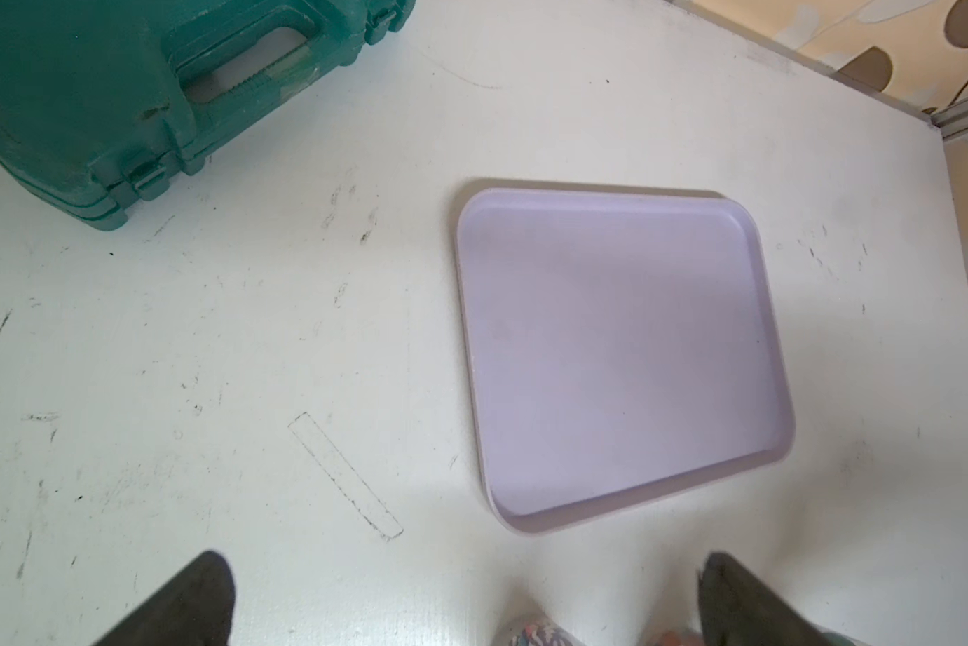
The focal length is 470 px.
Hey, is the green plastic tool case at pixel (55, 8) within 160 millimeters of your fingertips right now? no
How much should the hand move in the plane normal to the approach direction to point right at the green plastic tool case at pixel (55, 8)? left by 181 millimeters, up by 106 millimeters
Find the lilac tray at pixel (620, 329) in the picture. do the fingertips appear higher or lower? lower
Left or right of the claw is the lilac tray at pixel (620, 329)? right
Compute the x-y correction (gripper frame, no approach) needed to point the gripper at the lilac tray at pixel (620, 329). right by 119 millimeters, down by 90 millimeters
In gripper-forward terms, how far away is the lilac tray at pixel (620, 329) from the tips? about 260 millimeters
